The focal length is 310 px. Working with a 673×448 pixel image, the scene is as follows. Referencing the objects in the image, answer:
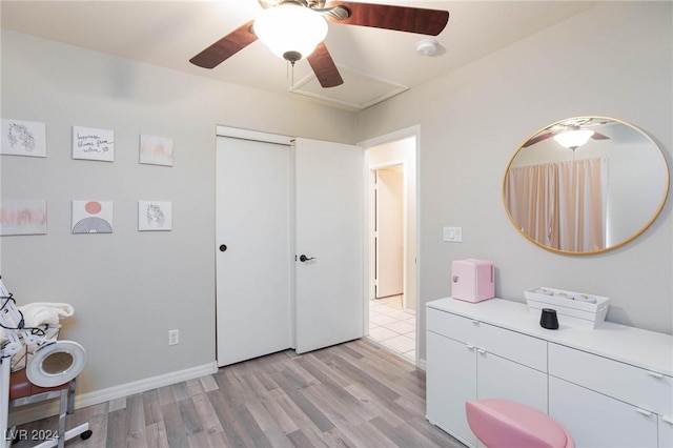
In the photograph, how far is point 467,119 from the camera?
2.43 metres

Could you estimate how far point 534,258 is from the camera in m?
2.05

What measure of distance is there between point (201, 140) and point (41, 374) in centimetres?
185

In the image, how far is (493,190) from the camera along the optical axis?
2270 mm

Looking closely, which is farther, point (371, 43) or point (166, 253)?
point (166, 253)

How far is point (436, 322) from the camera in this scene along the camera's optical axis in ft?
6.69

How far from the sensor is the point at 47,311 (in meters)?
1.86

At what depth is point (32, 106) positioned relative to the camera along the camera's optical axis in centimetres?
205

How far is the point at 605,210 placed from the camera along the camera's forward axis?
171cm

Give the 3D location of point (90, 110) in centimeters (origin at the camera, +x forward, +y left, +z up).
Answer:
(222, 174, 80)

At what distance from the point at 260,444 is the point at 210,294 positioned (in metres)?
1.25

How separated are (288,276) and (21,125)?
2.25 m

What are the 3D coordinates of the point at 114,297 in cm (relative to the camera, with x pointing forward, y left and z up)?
(231, 164, -54)

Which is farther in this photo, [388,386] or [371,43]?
[388,386]

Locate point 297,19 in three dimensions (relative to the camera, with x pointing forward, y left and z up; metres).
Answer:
(1.16, 0.15, 0.76)

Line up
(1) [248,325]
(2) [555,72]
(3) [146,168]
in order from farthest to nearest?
1. (1) [248,325]
2. (3) [146,168]
3. (2) [555,72]

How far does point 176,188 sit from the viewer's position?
2.54m

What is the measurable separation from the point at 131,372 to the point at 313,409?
1419 mm

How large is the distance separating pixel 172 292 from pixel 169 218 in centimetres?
60

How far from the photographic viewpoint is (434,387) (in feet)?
6.67

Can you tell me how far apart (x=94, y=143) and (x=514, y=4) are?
9.28 ft

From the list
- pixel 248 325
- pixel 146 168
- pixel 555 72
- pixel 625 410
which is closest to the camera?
pixel 625 410

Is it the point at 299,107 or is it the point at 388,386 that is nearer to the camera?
the point at 388,386
